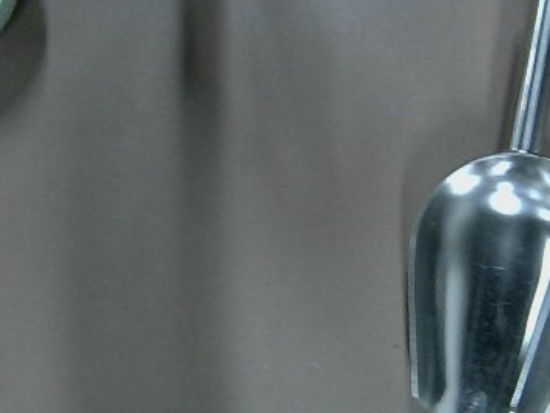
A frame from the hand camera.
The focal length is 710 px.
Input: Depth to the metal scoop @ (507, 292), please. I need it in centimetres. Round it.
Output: 37 cm
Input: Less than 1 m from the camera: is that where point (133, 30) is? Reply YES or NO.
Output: YES
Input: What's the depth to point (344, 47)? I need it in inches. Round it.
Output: 16 in
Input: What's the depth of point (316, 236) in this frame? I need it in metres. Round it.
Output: 0.40 m
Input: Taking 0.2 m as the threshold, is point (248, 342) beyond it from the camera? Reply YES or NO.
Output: YES
